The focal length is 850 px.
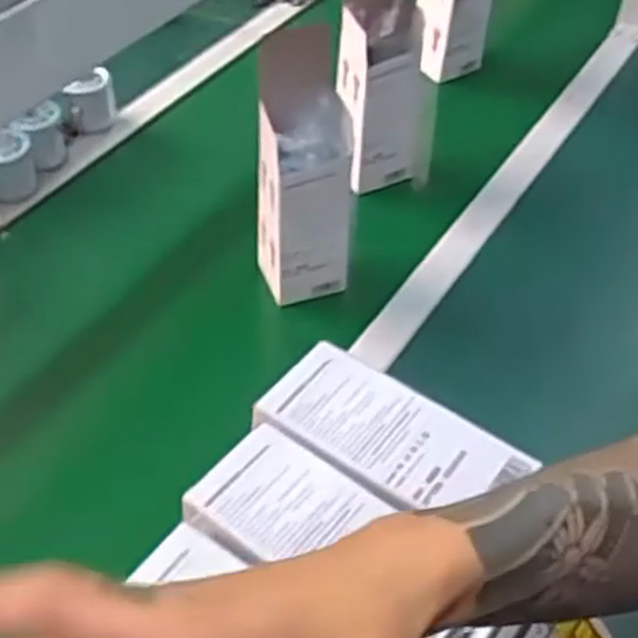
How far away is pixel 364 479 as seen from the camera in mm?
488

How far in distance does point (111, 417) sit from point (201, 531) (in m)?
0.426

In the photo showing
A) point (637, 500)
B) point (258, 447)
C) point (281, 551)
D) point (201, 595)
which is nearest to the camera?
point (201, 595)

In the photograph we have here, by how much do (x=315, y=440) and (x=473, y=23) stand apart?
746mm

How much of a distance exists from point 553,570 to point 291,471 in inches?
8.09

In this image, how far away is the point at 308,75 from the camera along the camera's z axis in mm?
735

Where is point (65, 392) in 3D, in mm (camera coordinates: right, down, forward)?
(-250, 73, 833)

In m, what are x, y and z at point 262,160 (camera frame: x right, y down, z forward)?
(-0.051, -0.143, 0.782)

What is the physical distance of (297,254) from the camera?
2.616ft

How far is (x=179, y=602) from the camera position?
0.815 feet

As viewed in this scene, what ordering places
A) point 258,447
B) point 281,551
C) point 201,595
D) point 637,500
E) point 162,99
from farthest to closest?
point 162,99, point 258,447, point 281,551, point 637,500, point 201,595

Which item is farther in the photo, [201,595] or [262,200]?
[262,200]

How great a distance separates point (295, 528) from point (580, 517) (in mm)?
190

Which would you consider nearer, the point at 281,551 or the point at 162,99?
the point at 281,551

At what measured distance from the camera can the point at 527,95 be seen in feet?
3.757

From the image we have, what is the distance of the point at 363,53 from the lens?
0.841 meters

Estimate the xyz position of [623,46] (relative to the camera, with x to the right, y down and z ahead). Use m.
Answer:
(0.409, -0.364, 1.169)

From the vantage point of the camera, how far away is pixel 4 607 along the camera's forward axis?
9.18 inches

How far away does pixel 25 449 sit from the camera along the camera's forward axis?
0.813 meters

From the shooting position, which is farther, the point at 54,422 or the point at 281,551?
the point at 54,422

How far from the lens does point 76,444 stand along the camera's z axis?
2.752ft

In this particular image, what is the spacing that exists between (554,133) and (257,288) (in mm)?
415
